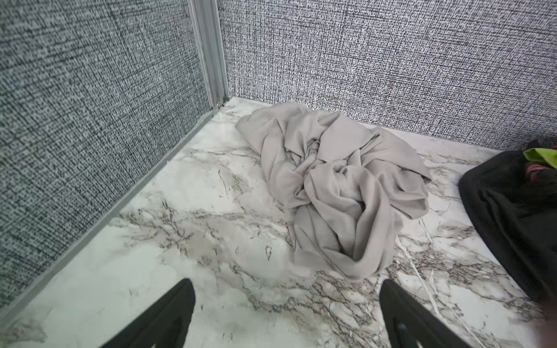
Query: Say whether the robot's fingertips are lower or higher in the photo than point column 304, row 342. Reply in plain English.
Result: In the photo, the robot's fingertips appear higher than point column 304, row 342.
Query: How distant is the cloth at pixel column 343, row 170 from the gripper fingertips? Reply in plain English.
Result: That's about 0.174 m.
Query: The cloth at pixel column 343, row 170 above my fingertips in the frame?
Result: Yes.
